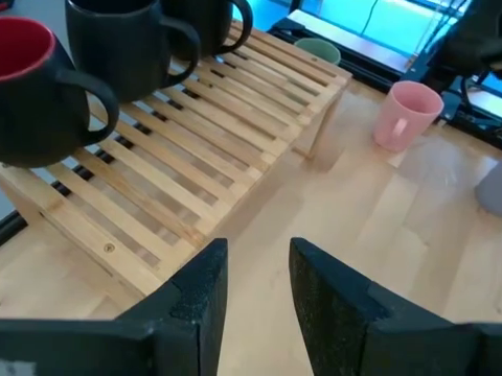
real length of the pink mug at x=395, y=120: 12.5 cm
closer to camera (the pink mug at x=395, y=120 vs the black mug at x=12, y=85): the black mug
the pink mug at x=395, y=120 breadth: 8.0 cm
